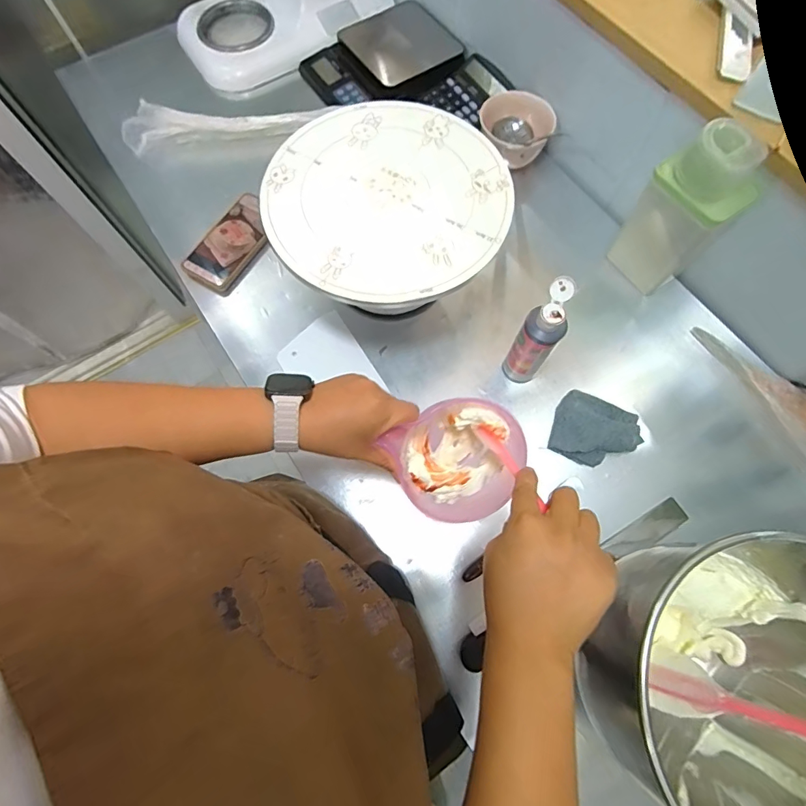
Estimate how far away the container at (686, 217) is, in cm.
54.7
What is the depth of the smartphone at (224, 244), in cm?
64.9
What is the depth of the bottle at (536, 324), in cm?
52.7
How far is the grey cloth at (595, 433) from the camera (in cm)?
55.2
